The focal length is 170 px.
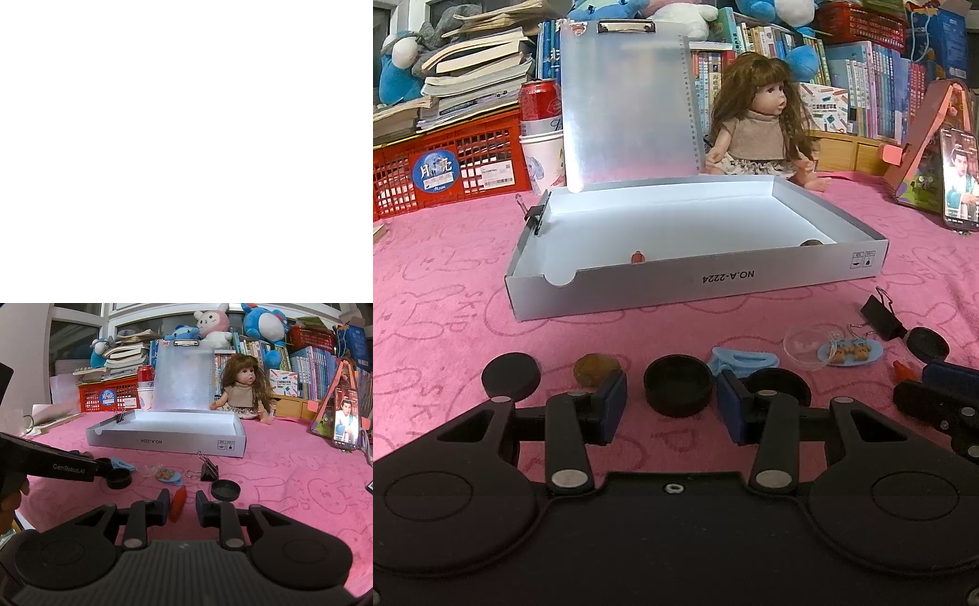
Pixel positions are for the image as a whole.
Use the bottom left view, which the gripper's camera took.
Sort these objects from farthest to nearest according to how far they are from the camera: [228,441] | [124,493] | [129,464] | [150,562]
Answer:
[228,441] → [129,464] → [124,493] → [150,562]

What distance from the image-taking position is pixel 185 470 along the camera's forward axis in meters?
0.23

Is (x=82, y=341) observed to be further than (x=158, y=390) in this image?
Yes

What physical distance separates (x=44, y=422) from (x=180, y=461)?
622 millimetres

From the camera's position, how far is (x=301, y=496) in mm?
172

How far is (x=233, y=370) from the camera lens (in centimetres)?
49.4

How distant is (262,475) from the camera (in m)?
0.22

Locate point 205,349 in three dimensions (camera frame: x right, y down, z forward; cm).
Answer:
(8.1, -39.1, 58.1)

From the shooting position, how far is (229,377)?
523mm

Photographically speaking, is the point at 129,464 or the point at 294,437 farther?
the point at 294,437

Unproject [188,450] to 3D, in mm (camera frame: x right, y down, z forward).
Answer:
(7, -2, 280)

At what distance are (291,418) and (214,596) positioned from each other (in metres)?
0.67

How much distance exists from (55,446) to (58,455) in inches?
11.46

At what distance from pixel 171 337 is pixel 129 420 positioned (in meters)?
0.43

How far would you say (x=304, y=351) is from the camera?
48.3 centimetres

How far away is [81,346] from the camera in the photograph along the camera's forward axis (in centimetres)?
69.5

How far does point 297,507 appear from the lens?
154 mm
